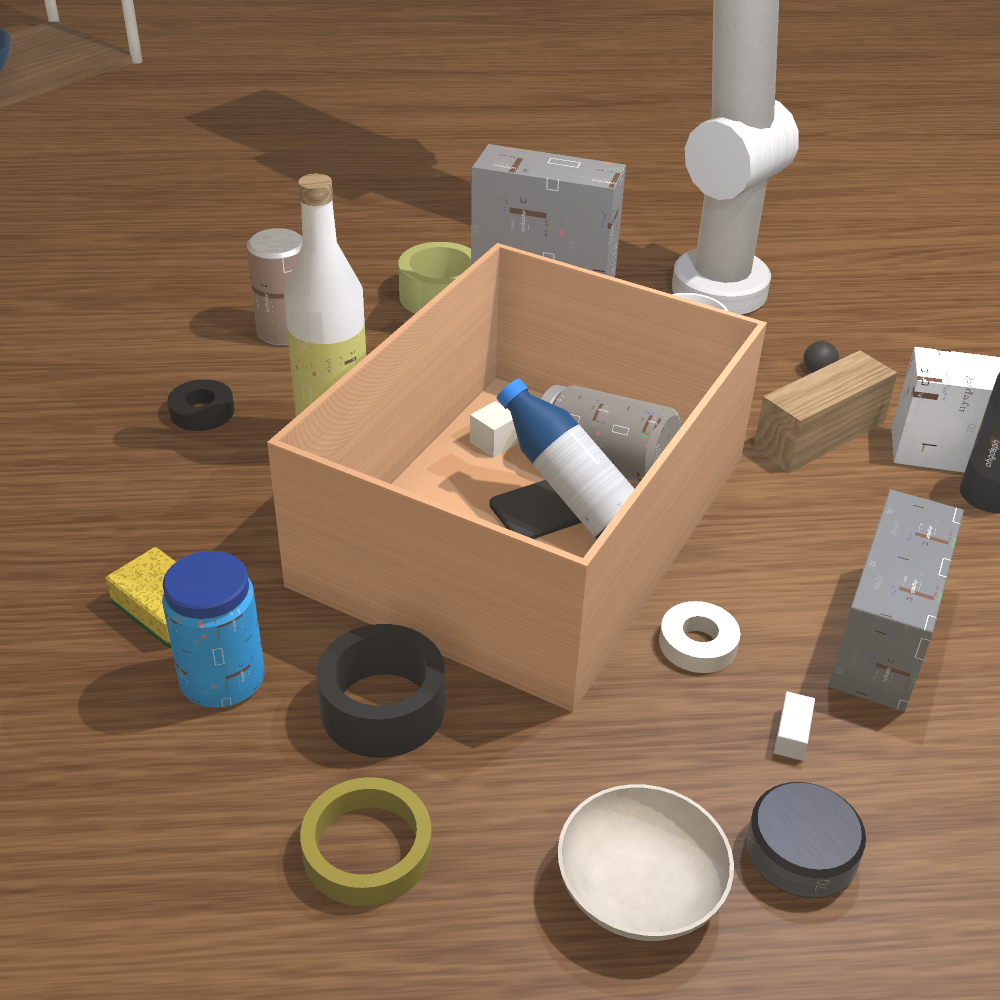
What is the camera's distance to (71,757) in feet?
3.36

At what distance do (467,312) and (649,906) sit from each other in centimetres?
64.3

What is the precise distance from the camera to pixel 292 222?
5.621 ft

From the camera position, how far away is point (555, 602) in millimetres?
1005

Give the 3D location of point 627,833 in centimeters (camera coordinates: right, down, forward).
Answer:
(9.8, 25.6, 97.4)

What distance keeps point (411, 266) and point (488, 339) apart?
9.06 inches

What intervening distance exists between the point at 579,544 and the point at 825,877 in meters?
0.42

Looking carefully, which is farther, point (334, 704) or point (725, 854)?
point (334, 704)

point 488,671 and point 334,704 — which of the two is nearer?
point 334,704

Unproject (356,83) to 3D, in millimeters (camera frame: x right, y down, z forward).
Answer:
(-235, -682, 2077)

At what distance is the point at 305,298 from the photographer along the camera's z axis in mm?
1196

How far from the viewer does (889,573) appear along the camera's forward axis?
107.0 centimetres

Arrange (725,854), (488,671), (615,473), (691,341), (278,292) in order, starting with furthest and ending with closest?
(278,292), (691,341), (615,473), (488,671), (725,854)

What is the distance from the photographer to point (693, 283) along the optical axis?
1.55 m

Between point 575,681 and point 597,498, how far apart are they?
0.21m

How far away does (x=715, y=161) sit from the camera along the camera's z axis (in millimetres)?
1450

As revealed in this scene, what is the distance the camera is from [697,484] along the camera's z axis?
120.2 cm

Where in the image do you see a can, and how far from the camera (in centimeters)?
(805, 839), 94.1 centimeters

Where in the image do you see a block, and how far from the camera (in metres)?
(824, 410), 1.302 metres
